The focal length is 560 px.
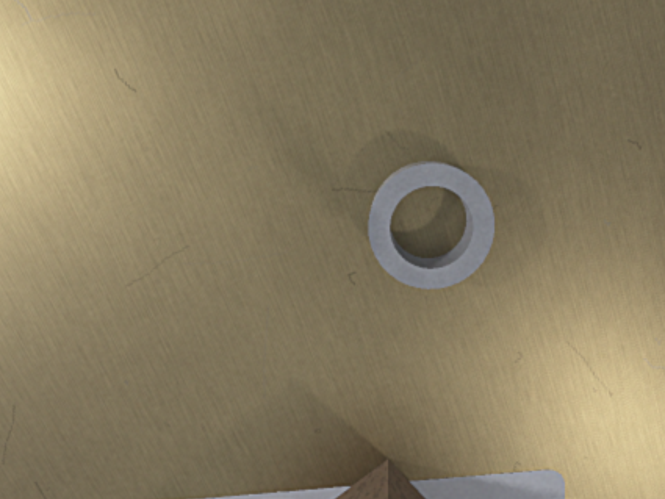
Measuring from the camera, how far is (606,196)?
8.69 inches

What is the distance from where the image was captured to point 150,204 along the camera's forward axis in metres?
0.241

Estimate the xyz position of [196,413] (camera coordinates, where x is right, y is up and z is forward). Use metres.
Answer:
(-0.061, -0.075, 0.259)

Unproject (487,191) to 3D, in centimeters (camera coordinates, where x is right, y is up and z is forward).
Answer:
(6.4, 2.4, 22.6)

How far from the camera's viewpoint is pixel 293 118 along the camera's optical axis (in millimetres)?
228

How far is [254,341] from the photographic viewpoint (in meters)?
0.249

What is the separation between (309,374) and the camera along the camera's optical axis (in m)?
0.249

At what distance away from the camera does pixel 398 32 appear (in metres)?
0.218

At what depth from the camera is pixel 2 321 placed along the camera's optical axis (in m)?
0.258

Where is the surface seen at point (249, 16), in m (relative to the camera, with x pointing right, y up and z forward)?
(-0.030, 0.087, 0.222)

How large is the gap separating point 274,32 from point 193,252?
0.094 meters

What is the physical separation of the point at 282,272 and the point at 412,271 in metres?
0.058

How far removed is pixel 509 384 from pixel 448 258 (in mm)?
68

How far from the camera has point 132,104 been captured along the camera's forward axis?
233 mm

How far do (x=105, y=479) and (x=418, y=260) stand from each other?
0.180 m

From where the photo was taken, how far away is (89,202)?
0.243 m
